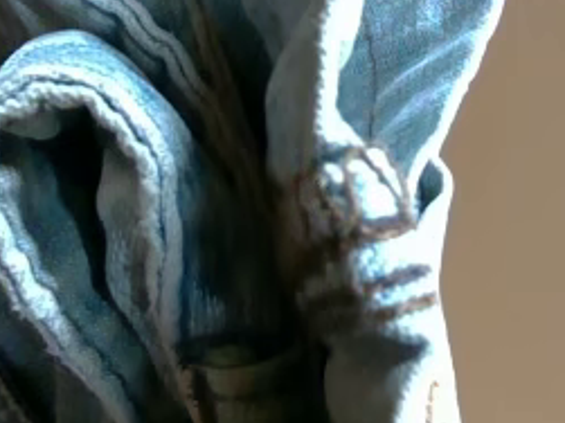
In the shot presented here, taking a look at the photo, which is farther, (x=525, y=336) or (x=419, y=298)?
(x=525, y=336)

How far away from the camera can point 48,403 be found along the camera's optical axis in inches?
3.96

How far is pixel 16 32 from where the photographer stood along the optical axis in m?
0.101

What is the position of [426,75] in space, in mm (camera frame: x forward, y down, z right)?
(94, -18, 19)

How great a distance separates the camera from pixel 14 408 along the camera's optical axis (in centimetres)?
9.9

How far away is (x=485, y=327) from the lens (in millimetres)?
522

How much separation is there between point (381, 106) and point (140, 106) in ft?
0.099

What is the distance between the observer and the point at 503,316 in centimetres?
51.3

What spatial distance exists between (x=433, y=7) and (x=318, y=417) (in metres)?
0.054

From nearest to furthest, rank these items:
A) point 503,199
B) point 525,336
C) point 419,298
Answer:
point 419,298
point 503,199
point 525,336

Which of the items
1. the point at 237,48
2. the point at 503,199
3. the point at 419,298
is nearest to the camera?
the point at 419,298

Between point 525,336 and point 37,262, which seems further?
point 525,336

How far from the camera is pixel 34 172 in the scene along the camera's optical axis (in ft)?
0.291

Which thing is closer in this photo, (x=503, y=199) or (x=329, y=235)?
(x=329, y=235)

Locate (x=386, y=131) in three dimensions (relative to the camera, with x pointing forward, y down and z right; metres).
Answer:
(0.093, -0.010, 0.013)

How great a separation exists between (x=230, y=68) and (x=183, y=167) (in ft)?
0.058

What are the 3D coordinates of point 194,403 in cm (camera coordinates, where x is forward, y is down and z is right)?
(8.8, 2.3, -1.0)

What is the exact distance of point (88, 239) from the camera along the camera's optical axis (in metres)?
0.092

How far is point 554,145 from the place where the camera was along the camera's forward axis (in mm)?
395

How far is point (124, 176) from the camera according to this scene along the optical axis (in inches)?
3.42

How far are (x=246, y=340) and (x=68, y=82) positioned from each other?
3.7 cm
